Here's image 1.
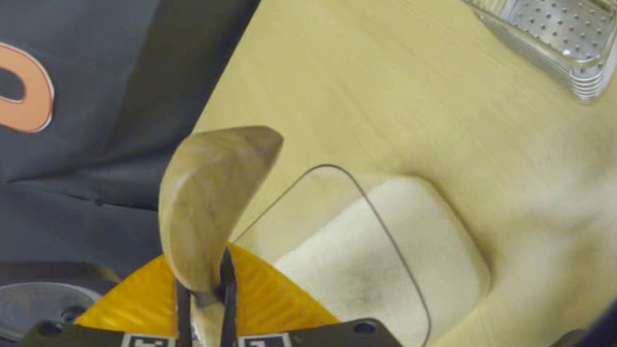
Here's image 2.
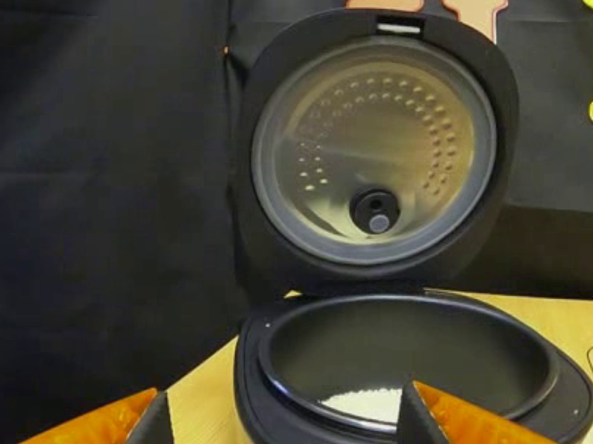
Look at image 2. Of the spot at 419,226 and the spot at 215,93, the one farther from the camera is the spot at 215,93.
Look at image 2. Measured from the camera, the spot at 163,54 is 0.856 m away.
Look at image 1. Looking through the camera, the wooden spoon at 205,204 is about 0.098 m away.
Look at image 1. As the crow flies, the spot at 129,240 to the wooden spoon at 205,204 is 1.004 m.
